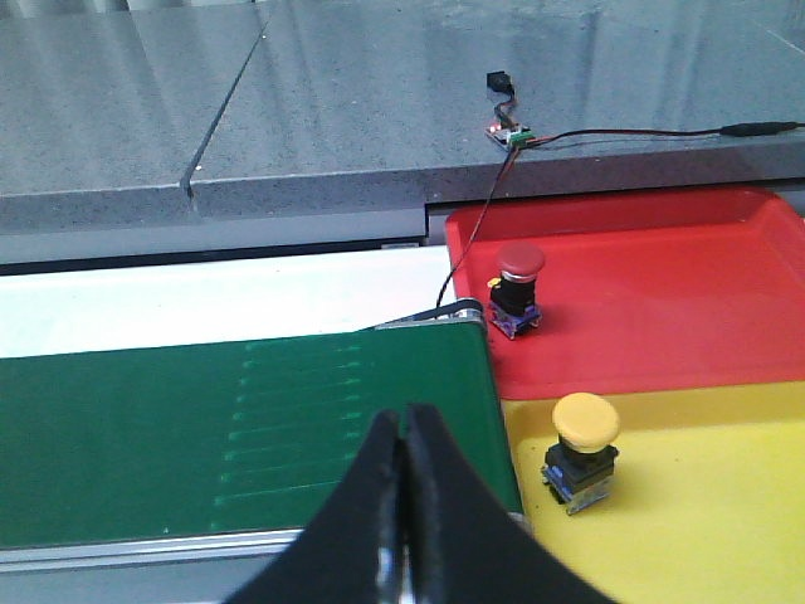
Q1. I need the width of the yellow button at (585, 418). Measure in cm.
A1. roughly 3.6 centimetres

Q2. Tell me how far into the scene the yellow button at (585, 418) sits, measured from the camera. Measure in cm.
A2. roughly 35.8 centimetres

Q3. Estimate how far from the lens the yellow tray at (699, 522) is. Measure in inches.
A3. roughly 15.0 inches

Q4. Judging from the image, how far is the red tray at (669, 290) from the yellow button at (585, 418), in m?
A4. roughly 0.242 metres

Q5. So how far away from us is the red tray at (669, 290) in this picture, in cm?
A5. roughly 54.9 centimetres

